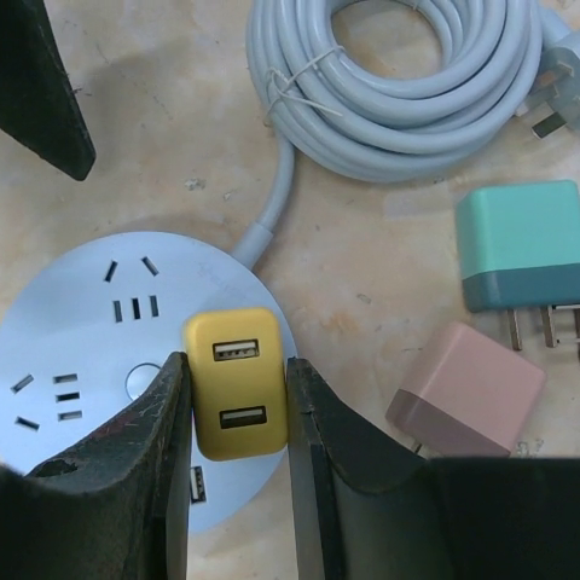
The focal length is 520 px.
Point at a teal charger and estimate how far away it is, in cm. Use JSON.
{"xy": [521, 228], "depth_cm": 18.8}
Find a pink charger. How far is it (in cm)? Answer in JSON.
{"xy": [464, 399], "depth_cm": 18.3}
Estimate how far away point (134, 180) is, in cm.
22.4
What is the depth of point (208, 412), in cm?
13.6
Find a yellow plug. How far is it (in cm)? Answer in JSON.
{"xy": [232, 337], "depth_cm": 13.9}
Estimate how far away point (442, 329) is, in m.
0.198
